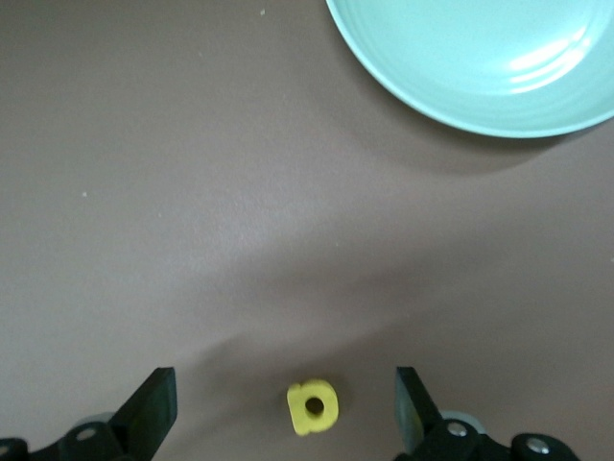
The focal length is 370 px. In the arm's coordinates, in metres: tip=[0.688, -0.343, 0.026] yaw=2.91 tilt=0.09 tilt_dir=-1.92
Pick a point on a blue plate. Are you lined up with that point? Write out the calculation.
Blue plate: pixel (508, 67)
Where the gripper would land: (290, 350)
Gap right in the picture ≈ 0.123 m
Gap up in the picture ≈ 0.153 m
Picture right, in the arm's axes = (cos(yaw), sin(yaw)) = (cos(2.91), sin(2.91)) = (-0.973, 0.230)
Picture up, in the arm's axes = (-sin(yaw), cos(yaw)) = (-0.230, -0.973)
Move = gap right × picture right + gap up × picture up = 0.123 × (-0.973, 0.230) + 0.153 × (-0.230, -0.973) = (-0.155, -0.121) m
Goal = tip + move = (0.688, -0.343) + (-0.155, -0.121) = (0.533, -0.464) m
Length of the move = √((-0.155)² + (-0.121)²) = 0.197 m
Lined up (within 0.02 m)? 0.197 ≥ 0.02, so no
